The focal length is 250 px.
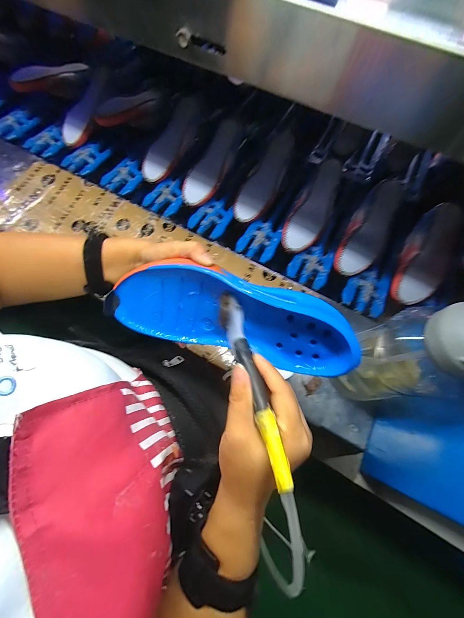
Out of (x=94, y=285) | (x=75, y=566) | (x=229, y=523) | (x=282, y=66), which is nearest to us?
(x=75, y=566)

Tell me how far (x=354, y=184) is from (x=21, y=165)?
0.92m

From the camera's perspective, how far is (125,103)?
25.60 inches

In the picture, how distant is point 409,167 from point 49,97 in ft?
3.56

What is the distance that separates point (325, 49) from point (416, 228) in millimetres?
452

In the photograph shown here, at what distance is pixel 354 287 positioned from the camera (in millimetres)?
597

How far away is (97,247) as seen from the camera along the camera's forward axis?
30.8 centimetres

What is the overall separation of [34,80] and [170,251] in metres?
0.82

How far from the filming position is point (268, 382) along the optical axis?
213mm

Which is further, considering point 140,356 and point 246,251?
point 246,251

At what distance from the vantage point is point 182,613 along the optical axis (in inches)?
7.97

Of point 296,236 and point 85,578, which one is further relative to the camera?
point 296,236

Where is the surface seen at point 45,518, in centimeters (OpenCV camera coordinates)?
(-10.5, 11.7, 14.6)

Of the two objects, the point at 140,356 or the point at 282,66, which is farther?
the point at 282,66

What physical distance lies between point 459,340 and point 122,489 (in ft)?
1.05

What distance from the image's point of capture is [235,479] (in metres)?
0.20

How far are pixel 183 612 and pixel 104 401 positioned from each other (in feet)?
0.56

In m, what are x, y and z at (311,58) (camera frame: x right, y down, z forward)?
(0.175, -0.555, 0.519)

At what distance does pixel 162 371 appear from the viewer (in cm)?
33.8

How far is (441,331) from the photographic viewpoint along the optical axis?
256 millimetres

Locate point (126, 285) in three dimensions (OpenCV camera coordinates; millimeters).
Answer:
(-117, -28, 273)

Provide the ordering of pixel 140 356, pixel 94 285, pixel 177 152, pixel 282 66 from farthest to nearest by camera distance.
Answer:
pixel 177 152 > pixel 282 66 > pixel 140 356 > pixel 94 285

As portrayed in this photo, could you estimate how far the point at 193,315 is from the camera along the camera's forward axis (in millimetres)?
294
